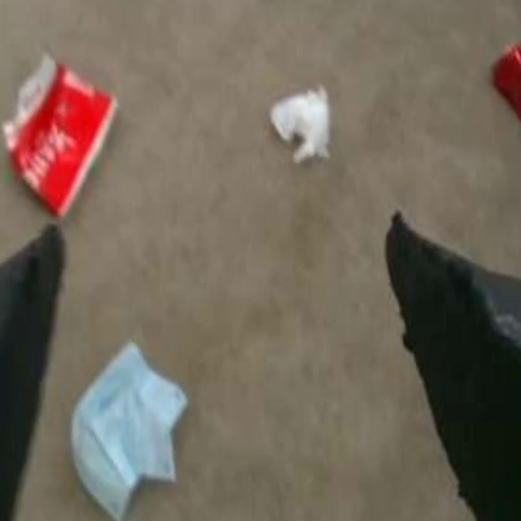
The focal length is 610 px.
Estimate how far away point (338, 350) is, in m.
0.64
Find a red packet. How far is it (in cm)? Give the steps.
Location: (59, 135)
Opposite edges: (26, 186), (82, 78)
Size in the image = √((82 - 26)² + (186 - 78)²) = 122 px
Physical size ≈ 14.2 cm
Distance from the camera = focal length × physical size / size in the image = 610 × 14.2 / 122 = 71.0 cm
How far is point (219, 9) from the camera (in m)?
0.94
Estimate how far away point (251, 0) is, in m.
0.96
